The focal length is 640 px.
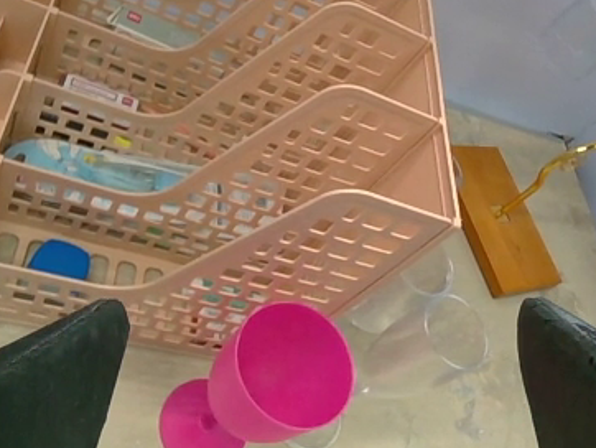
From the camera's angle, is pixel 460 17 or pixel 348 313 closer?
pixel 348 313

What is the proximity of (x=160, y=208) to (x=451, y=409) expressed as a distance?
1.203 feet

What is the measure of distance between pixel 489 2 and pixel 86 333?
78.9 cm

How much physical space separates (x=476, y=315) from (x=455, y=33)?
0.523 meters

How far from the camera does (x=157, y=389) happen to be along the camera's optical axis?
1.741ft

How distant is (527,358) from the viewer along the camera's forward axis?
135mm

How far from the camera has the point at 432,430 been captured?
634 mm

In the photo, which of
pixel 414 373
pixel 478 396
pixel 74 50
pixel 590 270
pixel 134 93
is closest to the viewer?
pixel 414 373

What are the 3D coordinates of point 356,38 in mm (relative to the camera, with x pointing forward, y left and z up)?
(465, -43, 136)

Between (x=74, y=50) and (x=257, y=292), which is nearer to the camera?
(x=257, y=292)

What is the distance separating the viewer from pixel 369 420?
0.608 meters

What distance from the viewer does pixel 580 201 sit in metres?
0.967

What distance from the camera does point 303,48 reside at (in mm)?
474

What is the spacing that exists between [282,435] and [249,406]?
0.031 meters

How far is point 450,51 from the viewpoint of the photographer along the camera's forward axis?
2.846ft

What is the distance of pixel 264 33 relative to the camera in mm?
565

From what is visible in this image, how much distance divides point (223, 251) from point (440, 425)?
1.165 feet

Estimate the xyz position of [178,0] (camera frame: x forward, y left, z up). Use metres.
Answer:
(0.637, 0.117, 0.220)

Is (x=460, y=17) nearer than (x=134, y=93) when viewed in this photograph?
No

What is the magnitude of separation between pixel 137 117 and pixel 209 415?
25.2 centimetres

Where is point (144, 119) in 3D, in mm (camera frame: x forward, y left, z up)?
(548, 128, 88)

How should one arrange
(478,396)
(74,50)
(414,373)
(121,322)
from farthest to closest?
(478,396), (74,50), (414,373), (121,322)

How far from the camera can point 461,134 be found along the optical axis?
0.905 metres
